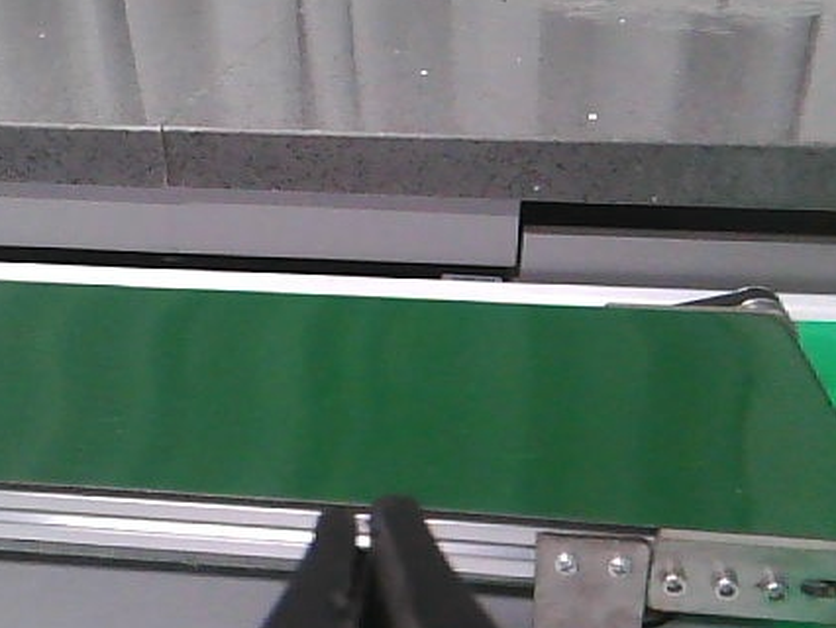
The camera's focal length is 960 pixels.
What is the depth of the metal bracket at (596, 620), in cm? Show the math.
Actual size ≈ 3.2 cm
Edge pixels: (535, 618), (640, 623)
Size in the image = √((640 - 535)² + (623 - 618)²) = 105 px
Distance = focal length · actual size / size in the image = 960 · 3.2 / 105 = 29.3 cm
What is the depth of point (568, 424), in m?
0.35
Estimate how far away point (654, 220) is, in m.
0.61
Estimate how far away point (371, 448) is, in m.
0.34
